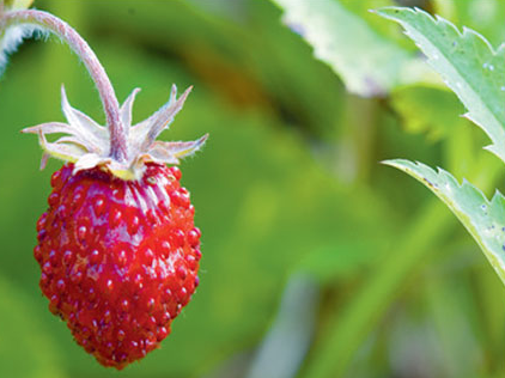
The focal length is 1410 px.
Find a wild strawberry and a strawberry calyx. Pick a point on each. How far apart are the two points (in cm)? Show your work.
Wild strawberry: pixel (117, 232), depth ~ 10.2 cm
Strawberry calyx: pixel (99, 147), depth ~ 10.4 cm
Gap across the image ~ 0.6 cm
Depth gap = 10.4 - 10.2 = 0.2 cm
Distance = sqrt(gap across the image**2 + depth gap**2) = sqrt(0.6**2 + 0.2**2) = 0.6 cm
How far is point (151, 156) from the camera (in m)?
0.103
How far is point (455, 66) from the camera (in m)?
0.104
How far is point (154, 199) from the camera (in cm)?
10.3
